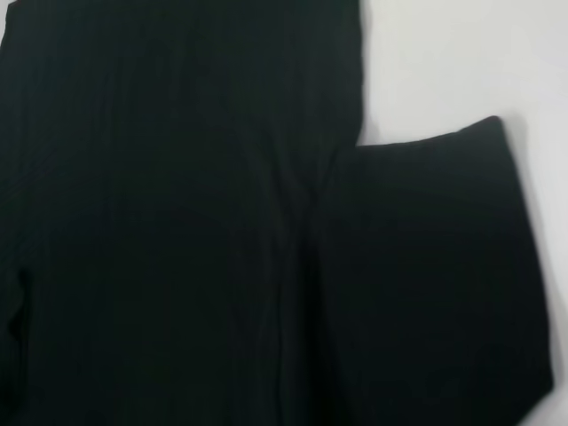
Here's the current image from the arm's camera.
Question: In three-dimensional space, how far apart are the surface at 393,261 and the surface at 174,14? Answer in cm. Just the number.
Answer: 31.5

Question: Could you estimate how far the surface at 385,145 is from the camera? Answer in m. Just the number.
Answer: 0.280

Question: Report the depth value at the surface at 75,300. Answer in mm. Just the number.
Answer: 406

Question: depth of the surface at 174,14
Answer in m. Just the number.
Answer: 0.458

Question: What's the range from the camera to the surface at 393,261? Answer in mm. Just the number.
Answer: 256

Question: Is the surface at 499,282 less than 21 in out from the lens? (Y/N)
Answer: Y.

